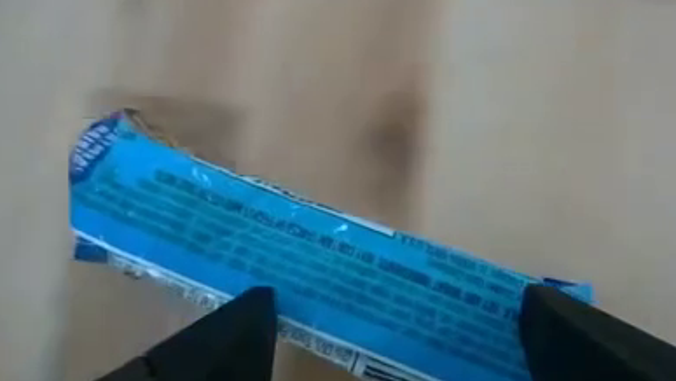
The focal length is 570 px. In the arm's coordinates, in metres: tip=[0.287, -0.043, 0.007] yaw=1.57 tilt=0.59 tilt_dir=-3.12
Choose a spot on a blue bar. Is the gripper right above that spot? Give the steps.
Blue bar: at (315, 284)
Spot straight below the gripper: (403, 314)
Gap right in the picture ≈ -0.017 m
Gap up in the picture ≈ 0.005 m
Picture right, in the arm's axes = (cos(yaw), sin(yaw)) = (cos(1.57), sin(1.57)) = (0.001, 1.000)
Picture up, in the arm's axes = (-sin(yaw), cos(yaw)) = (-1.000, 0.001)
Move = gap right × picture right + gap up × picture up = -0.017 × (0.001, 1.000) + 0.005 × (-1.000, 0.001) = (-0.005, -0.017) m
Goal = tip + move = (0.287, -0.043) + (-0.005, -0.017) = (0.282, -0.060) m
Distance to move = √((-0.005)² + (-0.017)²) = 0.018 m
Lined up (within 0.02 m)? 0.018 < 0.02, so yes
